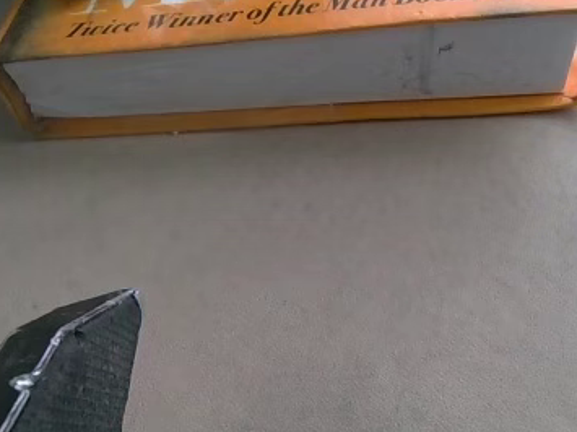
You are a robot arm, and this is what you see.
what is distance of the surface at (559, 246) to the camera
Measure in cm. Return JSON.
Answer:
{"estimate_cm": 14.9}
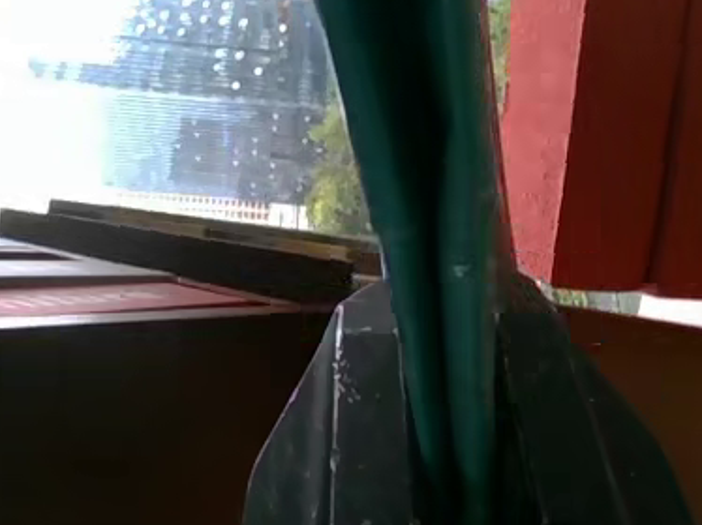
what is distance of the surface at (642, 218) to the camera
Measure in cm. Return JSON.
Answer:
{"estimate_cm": 33.3}
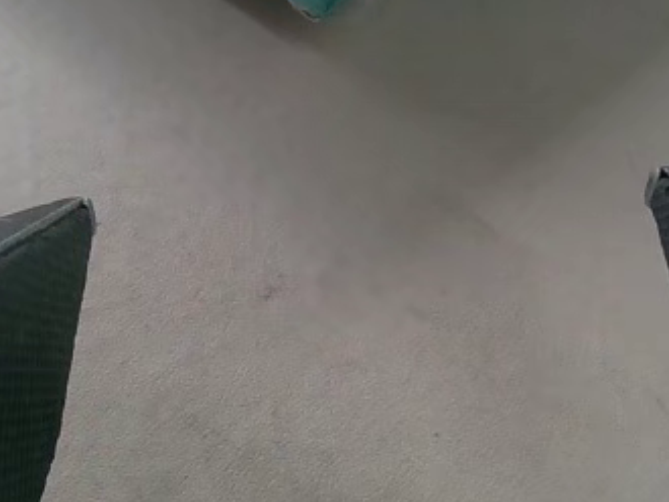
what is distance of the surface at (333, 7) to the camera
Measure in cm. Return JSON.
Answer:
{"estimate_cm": 14.7}
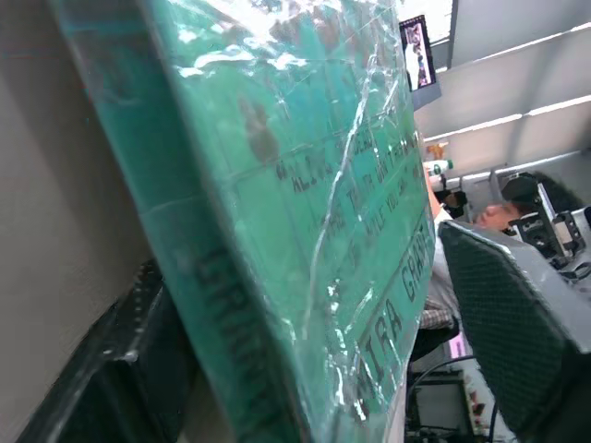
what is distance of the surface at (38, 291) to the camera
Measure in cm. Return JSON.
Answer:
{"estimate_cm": 7.0}
